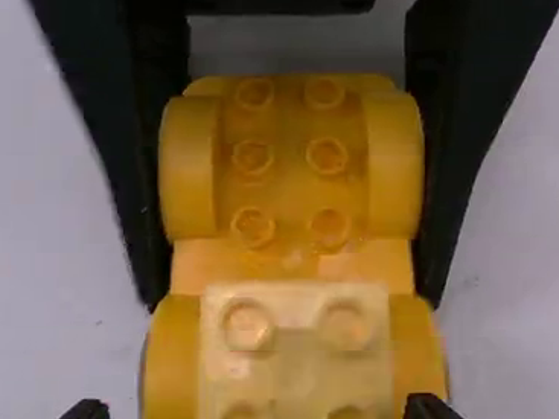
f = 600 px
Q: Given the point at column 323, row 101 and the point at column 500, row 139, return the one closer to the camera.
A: The point at column 323, row 101 is closer.
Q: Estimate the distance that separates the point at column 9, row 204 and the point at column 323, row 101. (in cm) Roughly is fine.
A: roughly 9 centimeters
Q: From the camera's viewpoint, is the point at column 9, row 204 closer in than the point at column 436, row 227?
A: No
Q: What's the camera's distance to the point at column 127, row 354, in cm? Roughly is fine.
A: The point at column 127, row 354 sits about 14 centimeters away.
